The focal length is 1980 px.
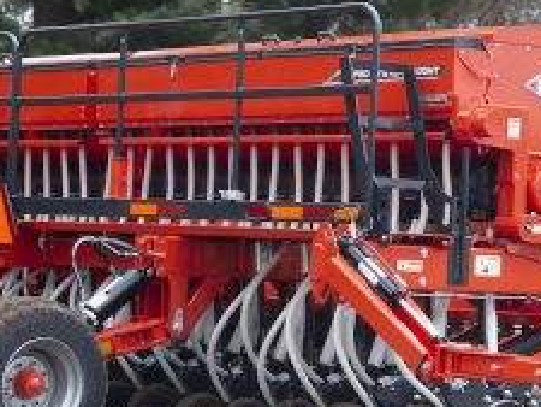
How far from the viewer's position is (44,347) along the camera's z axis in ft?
27.5

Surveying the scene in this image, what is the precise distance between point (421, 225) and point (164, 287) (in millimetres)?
1282

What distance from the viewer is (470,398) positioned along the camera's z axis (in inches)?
334

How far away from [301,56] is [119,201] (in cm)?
108

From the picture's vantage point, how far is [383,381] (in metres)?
8.55

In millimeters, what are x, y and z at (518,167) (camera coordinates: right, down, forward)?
(1086, -158, 8662)

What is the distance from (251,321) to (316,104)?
3.45ft

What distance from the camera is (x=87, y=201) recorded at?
935 centimetres

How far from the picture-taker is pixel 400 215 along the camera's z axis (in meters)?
8.98

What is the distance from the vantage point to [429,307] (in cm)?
877

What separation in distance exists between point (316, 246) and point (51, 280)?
97.4 inches

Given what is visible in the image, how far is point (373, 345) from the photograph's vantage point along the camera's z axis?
8.68 metres

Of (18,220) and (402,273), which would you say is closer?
(402,273)

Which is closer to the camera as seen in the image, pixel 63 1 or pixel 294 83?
pixel 294 83

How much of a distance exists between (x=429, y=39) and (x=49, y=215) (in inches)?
82.5

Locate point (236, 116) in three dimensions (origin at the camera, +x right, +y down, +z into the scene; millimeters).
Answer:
(-151, -389, 8890)

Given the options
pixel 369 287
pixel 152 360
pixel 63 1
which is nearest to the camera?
pixel 369 287

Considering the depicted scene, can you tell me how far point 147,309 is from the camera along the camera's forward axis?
30.3ft

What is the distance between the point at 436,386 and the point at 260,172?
171 centimetres

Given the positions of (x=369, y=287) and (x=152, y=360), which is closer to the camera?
(x=369, y=287)

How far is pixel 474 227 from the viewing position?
870 centimetres

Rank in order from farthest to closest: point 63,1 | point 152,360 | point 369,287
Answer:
1. point 63,1
2. point 152,360
3. point 369,287

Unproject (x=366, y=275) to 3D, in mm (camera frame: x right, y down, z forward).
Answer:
(396, 297, 8134)
